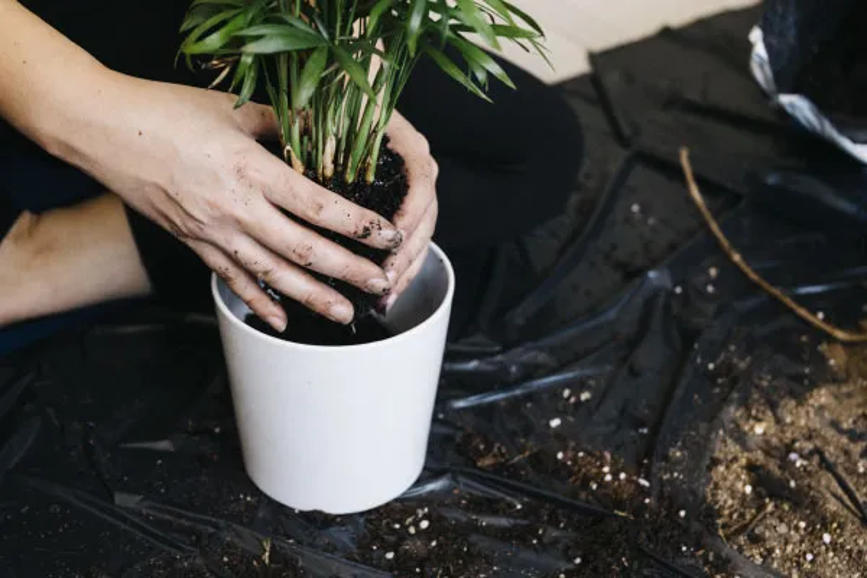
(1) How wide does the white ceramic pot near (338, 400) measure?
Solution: 0.143m
